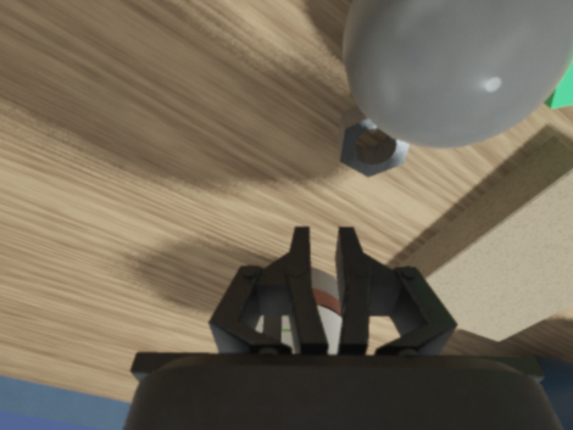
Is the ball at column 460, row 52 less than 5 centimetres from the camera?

no

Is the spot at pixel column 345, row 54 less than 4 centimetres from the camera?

no

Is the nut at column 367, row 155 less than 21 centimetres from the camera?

yes

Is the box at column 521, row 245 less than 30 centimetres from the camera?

yes

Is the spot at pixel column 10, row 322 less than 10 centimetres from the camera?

no

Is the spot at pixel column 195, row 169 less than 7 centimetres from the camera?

no

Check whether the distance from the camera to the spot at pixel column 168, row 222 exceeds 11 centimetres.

yes

